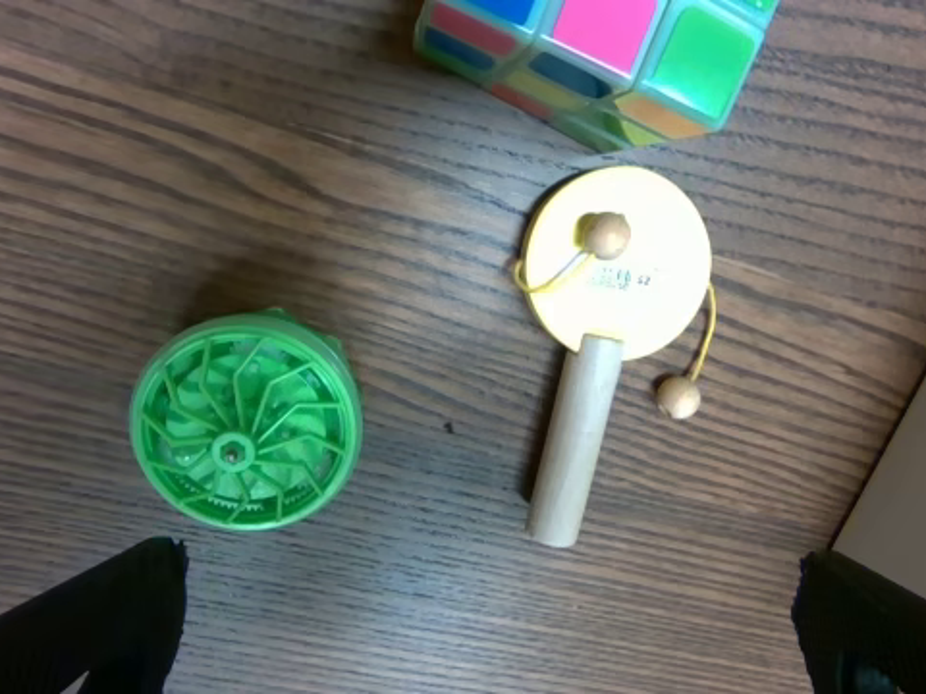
The span of the green ribbed toy at (x=245, y=417) from edge to edge is 0.050 m.
Comparing how far the green ribbed toy at (x=245, y=417) and the pastel puzzle cube at (x=622, y=68) are from the camera, the farther is the green ribbed toy.
Between the pastel puzzle cube at (x=622, y=68) and the green ribbed toy at (x=245, y=417), the distance is 0.105 m.
